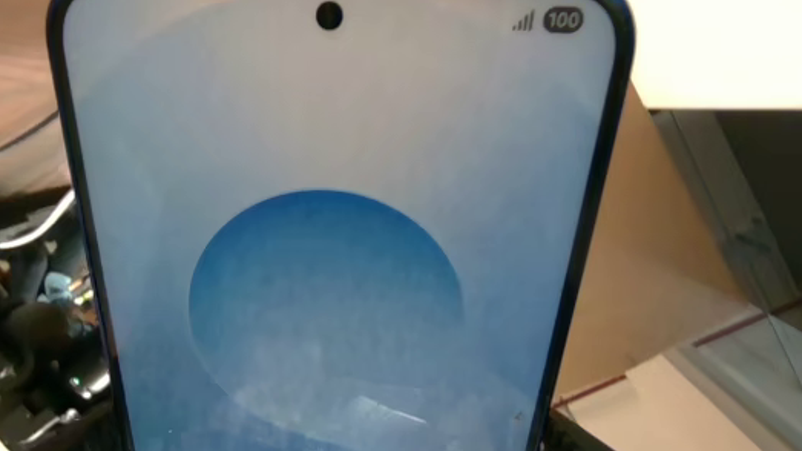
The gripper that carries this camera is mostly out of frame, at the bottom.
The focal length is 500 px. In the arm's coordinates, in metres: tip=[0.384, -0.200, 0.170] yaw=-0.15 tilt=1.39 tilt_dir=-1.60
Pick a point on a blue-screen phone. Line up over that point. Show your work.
Blue-screen phone: pixel (328, 286)
Where the gripper would land: (327, 431)
Gap right in the image ≈ 0.018 m
Gap up in the image ≈ 0.012 m
Image right, in the arm's axes = (cos(yaw), sin(yaw)) = (cos(-0.15), sin(-0.15)) = (0.989, -0.149)
Image up, in the arm's axes = (-sin(yaw), cos(yaw)) = (0.149, 0.989)
Move = gap right × image right + gap up × image up = 0.018 × (0.989, -0.149) + 0.012 × (0.149, 0.989) = (0.020, 0.009) m
Target = tip + move = (0.384, -0.200) + (0.020, 0.009) = (0.404, -0.191) m
Distance to move = √(0.020² + 0.009²) = 0.022 m
Already lined up (within 0.02 m)? 0.022 ≥ 0.02, so no
